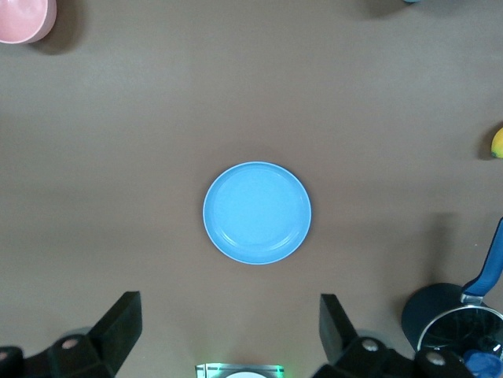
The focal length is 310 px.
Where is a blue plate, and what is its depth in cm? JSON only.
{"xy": [257, 213], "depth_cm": 58.1}
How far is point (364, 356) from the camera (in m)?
0.10
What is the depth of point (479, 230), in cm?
58.2
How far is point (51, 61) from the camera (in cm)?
52.8
